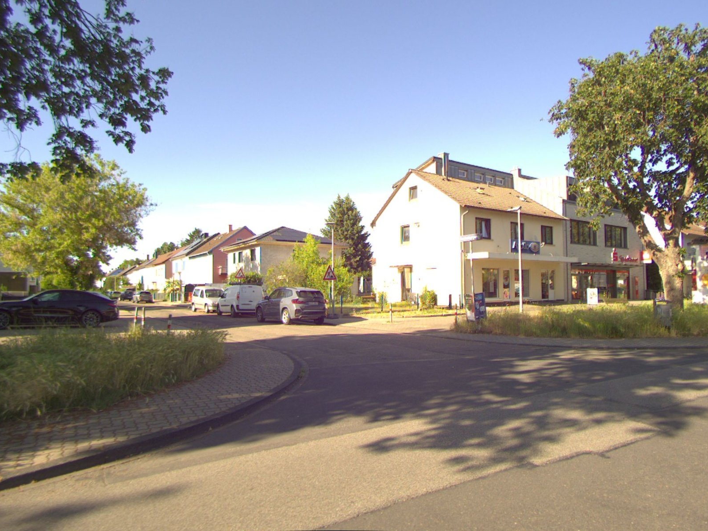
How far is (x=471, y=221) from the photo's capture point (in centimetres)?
2774

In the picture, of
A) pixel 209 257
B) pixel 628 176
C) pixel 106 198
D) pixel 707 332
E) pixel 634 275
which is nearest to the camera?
pixel 707 332

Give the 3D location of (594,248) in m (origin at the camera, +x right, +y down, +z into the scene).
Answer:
(19.64, -1.35, 36.51)

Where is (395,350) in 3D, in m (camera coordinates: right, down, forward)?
(0.96, 1.89, 10.14)

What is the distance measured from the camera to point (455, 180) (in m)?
31.5

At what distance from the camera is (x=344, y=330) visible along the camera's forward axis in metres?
14.4

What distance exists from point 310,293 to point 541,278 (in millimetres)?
21068

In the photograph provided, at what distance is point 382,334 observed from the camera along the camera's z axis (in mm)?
13300

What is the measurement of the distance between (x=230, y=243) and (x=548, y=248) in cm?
3094

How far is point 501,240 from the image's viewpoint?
96.6 feet

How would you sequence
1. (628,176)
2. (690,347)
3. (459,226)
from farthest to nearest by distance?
(459,226), (628,176), (690,347)

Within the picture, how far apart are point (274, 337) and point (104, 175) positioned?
1268 inches

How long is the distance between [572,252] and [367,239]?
34.2m

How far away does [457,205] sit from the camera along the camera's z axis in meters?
27.0

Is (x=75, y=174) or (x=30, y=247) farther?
(x=30, y=247)

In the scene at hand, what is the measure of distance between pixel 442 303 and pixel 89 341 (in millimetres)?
22449

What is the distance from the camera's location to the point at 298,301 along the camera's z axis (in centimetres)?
1816

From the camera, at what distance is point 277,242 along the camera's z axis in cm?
4330

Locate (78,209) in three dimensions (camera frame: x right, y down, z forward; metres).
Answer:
(-19.86, -3.82, 30.61)

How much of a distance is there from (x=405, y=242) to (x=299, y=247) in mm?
10003

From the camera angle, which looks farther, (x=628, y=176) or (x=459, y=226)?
(x=459, y=226)

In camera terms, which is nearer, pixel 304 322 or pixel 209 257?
pixel 304 322

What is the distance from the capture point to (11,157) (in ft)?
28.4
